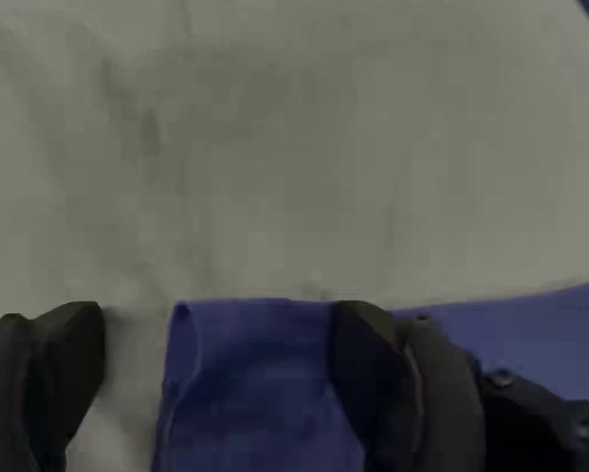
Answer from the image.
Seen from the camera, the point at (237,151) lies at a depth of 11.0 centimetres.
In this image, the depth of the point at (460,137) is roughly 12.3 centimetres.
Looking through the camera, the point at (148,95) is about 10.4 centimetres away.
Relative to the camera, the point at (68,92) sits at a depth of 9.9 centimetres.
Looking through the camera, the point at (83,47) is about 10.3 centimetres away.
